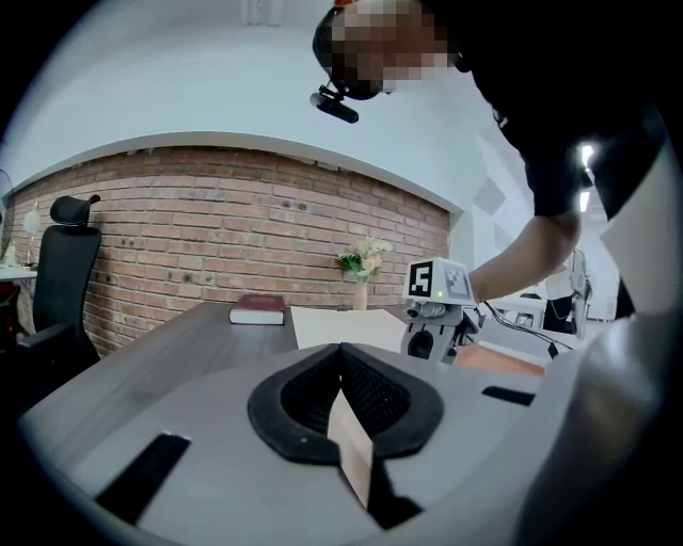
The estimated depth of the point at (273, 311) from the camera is 0.447 m.
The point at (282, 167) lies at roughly 0.649 m from the camera.
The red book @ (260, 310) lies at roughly 0.435 m from the camera.
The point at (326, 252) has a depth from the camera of 0.735 m.
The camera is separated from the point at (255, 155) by 0.599 m.
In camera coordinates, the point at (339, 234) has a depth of 0.759 m.
